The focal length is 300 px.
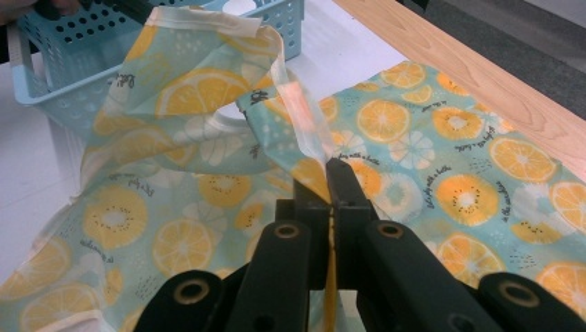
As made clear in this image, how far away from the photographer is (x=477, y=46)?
1.298 m

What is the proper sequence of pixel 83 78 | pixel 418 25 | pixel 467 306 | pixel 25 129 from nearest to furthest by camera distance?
pixel 467 306 < pixel 25 129 < pixel 83 78 < pixel 418 25

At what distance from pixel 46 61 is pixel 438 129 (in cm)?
43.5

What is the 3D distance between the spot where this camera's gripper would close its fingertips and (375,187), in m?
0.171

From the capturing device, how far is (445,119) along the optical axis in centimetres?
30.0

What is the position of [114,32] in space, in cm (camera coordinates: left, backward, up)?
(25.1, -42.0, 18.7)

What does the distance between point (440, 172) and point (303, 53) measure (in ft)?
0.722

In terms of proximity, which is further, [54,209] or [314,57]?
[314,57]

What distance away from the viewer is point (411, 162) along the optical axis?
280 mm

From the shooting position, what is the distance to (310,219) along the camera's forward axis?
0.083 meters

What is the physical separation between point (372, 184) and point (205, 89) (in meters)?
0.180

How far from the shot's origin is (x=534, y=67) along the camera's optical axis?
120.4cm

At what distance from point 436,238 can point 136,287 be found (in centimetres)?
24.5

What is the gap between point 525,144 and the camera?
268mm

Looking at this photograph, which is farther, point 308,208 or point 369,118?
point 369,118

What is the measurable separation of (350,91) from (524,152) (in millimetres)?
171

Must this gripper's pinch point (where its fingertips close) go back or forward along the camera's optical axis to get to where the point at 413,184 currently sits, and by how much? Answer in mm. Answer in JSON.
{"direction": "forward", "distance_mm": 156}

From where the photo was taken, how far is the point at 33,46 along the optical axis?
39.2 cm

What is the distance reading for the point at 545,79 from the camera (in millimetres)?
1166

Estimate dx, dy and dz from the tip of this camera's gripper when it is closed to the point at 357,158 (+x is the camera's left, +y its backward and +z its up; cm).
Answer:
(-5.3, -17.6, 1.3)

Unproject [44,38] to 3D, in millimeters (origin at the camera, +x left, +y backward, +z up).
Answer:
(308, -372, 159)

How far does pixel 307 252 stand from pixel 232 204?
0.218 meters

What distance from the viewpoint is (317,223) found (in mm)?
83

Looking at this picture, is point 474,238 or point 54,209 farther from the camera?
point 54,209

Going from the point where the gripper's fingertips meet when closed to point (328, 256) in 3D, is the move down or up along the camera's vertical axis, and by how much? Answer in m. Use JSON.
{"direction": "down", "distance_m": 0.018}

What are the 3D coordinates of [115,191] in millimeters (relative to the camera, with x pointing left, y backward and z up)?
(158, -267, -24)

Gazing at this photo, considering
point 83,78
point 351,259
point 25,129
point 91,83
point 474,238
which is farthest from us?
point 83,78
